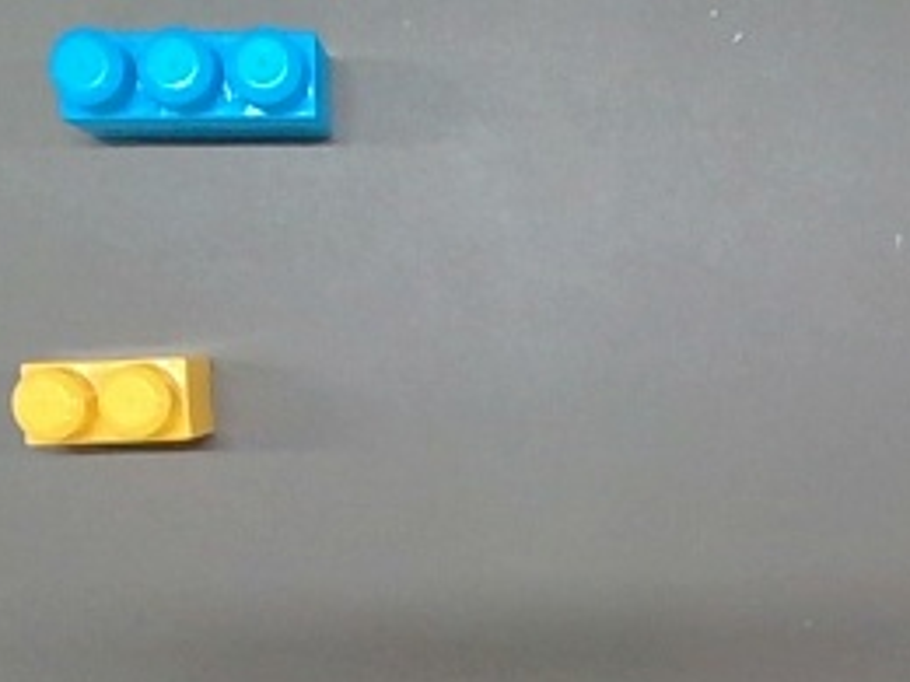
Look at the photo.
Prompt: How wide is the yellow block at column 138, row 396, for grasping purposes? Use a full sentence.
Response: For the yellow block at column 138, row 396, the width is 3.2 centimeters.

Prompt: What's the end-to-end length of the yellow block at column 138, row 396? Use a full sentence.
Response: Lengthwise, the yellow block at column 138, row 396 comes in at around 7.2 centimeters.

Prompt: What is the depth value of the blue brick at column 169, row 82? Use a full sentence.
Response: The distance from the camera to the blue brick at column 169, row 82 is 48.2 centimeters.

